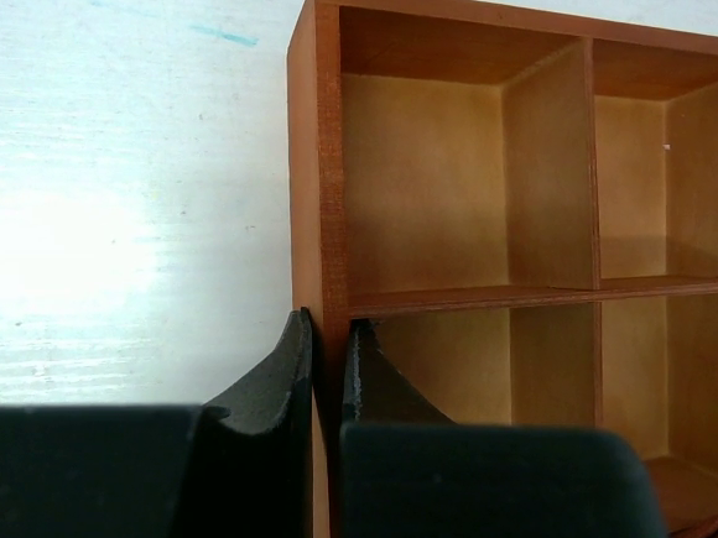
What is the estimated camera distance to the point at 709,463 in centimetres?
20.0

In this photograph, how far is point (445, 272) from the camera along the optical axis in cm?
18.2

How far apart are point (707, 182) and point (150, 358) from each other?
22.5 cm

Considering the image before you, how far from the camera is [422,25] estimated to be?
13.7cm

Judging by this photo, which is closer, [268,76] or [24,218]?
[24,218]

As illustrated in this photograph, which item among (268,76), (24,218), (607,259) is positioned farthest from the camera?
(607,259)

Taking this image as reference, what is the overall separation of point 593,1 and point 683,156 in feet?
0.254

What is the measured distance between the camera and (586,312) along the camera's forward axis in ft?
0.506

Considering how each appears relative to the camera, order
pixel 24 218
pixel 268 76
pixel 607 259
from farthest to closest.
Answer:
pixel 607 259
pixel 268 76
pixel 24 218

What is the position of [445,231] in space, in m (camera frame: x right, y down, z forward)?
(0.032, -0.014, 0.182)

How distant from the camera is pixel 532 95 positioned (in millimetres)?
171

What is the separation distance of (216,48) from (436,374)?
140 millimetres

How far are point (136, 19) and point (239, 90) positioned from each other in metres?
0.038

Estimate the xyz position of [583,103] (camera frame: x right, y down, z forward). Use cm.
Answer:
(7.0, -5.2, 14.9)

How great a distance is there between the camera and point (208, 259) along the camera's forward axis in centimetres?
16.2

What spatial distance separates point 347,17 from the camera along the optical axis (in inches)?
5.12

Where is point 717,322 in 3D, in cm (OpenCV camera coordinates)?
(14.7, 2.2, 19.7)

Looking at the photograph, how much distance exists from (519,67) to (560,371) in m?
0.108

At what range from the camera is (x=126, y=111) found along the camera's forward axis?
15.4 centimetres

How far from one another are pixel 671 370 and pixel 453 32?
17.6 cm

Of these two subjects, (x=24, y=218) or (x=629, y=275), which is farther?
(x=629, y=275)

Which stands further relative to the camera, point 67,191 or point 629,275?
point 629,275

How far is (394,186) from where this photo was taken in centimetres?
17.6
